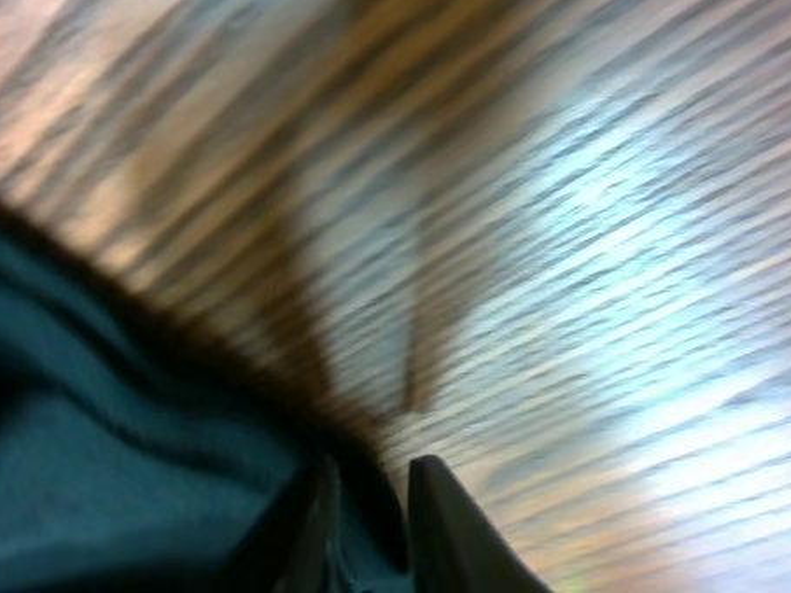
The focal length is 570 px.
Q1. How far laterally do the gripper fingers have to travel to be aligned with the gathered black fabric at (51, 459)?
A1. Left: 2.2 inches

